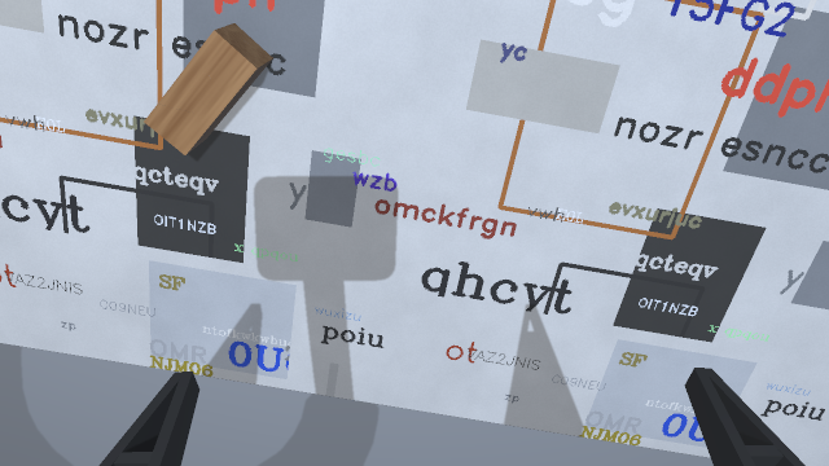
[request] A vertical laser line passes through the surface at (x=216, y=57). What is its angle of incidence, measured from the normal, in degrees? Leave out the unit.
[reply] 0
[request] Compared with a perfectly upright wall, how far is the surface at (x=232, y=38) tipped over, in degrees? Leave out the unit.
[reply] 1
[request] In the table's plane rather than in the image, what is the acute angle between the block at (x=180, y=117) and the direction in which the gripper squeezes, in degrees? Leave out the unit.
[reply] 47
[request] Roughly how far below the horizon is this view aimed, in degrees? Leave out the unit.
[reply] 65
